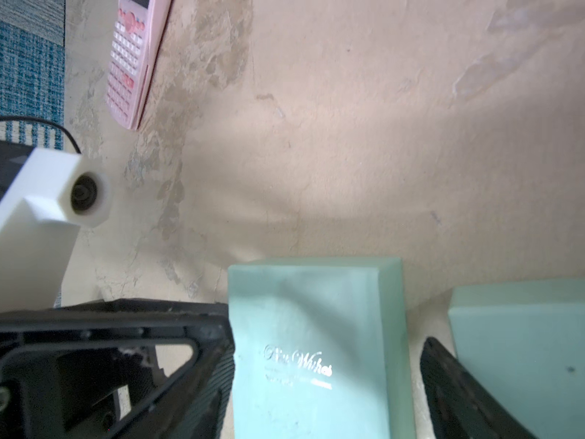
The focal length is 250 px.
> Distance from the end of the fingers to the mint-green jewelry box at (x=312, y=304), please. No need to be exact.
1 in
